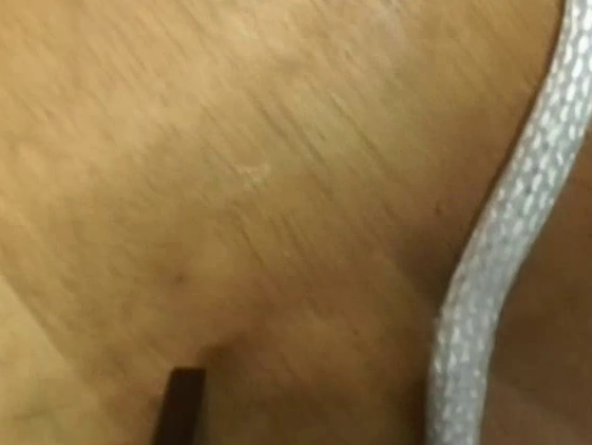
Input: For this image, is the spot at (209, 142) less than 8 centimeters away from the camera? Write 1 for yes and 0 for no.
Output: 0
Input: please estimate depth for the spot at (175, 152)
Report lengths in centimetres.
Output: 17.9
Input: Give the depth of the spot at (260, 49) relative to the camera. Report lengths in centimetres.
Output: 18.0
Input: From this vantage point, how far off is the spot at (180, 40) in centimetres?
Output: 17.8
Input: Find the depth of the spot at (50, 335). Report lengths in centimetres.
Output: 17.8
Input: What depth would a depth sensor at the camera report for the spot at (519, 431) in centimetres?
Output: 18.8
